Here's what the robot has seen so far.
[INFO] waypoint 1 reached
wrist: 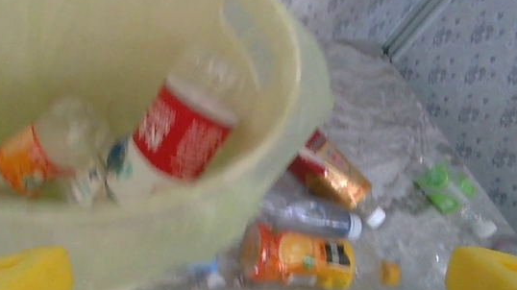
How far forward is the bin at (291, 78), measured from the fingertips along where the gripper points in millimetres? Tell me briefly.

Approx. 151 mm.

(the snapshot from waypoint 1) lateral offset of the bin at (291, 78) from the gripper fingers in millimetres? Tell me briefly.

About 21 mm right.

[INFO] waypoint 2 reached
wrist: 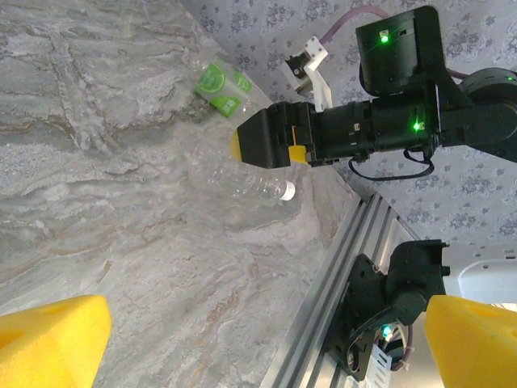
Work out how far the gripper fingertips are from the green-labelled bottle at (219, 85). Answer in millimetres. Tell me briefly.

Distance is 449 mm.

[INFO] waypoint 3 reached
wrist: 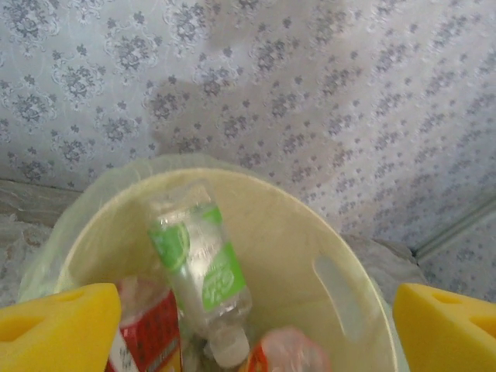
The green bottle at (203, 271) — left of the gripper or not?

Yep

